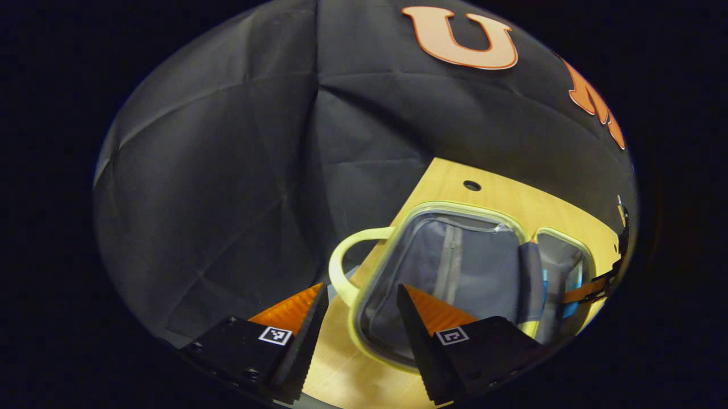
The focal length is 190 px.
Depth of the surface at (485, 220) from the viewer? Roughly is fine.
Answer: 29 cm
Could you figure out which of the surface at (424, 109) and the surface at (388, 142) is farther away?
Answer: The surface at (388, 142)
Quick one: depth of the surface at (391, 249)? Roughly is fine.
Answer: 25 cm
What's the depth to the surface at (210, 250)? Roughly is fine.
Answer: 37 cm
